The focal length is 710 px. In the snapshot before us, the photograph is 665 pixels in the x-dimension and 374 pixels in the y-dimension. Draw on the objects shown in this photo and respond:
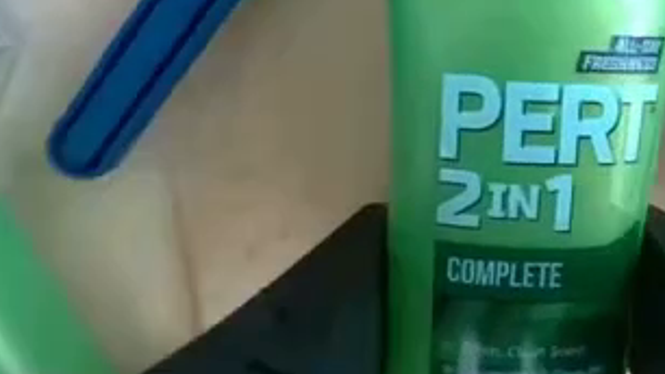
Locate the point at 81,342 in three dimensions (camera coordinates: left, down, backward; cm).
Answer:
(3.6, 2.3, -11.5)

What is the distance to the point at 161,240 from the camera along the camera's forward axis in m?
0.119

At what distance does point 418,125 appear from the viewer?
82 millimetres

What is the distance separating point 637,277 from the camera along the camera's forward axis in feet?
0.300

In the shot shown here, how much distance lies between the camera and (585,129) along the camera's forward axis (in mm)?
75

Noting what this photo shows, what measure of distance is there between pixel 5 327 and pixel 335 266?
5.0 cm

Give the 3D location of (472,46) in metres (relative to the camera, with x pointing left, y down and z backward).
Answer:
(-0.015, -0.015, -0.076)

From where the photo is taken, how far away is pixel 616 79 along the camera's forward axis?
74 mm

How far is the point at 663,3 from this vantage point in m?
0.074

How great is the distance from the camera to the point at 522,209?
0.257 ft

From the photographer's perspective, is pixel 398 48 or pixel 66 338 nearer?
pixel 398 48

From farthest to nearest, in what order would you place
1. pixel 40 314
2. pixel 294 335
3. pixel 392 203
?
pixel 40 314 > pixel 392 203 > pixel 294 335

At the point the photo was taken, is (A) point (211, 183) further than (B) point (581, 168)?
Yes

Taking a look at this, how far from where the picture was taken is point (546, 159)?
0.076m

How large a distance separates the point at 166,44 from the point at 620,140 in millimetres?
63

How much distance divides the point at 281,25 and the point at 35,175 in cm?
4.5

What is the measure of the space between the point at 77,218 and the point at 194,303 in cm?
2.3
